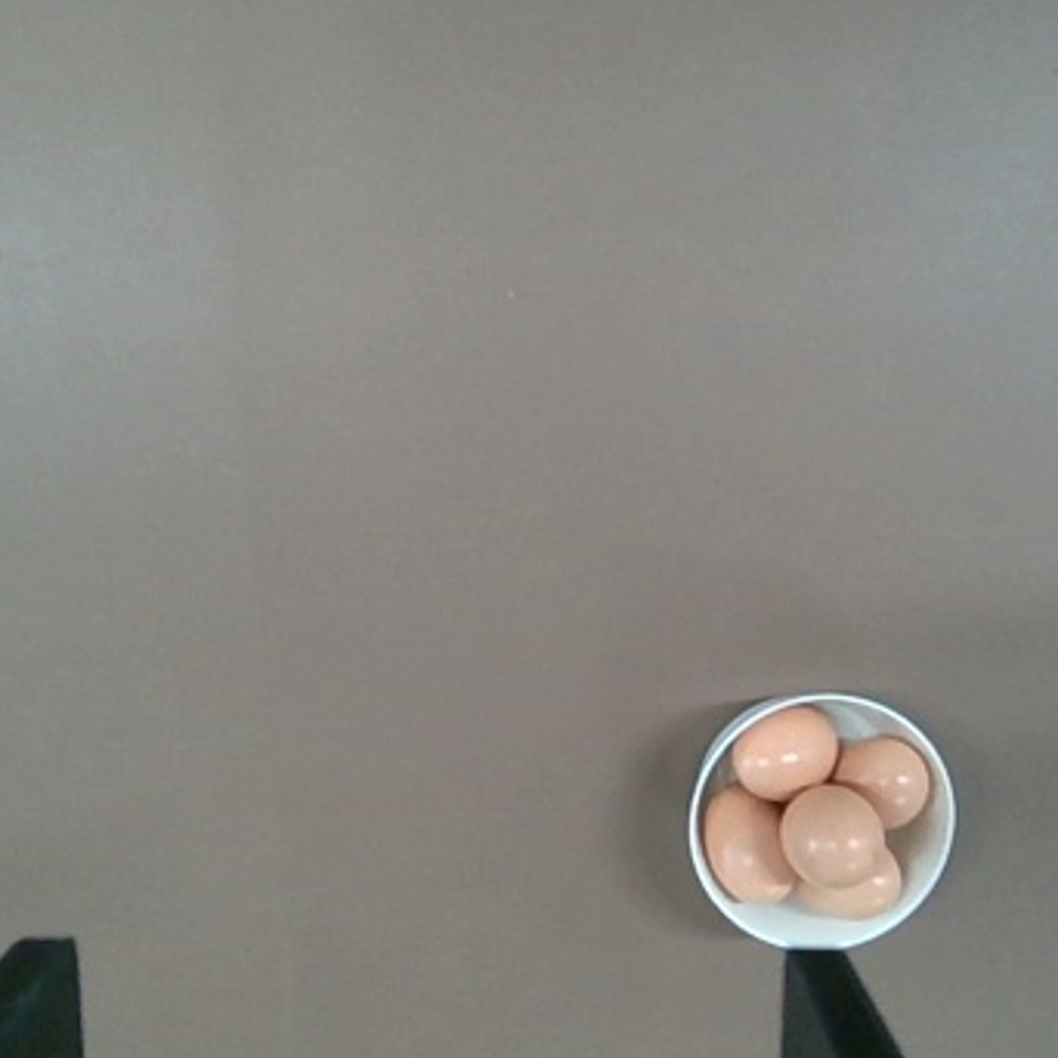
Input: To blur out the brown egg at <784, 756> for privacy, which half of the image should I blur, right or left?
Output: right
Input: If you swept your gaze across the photo from one side edge to the other, which edge, right or left, should you start from to reach the brown egg at <784, 756> as early as possible?
Output: right
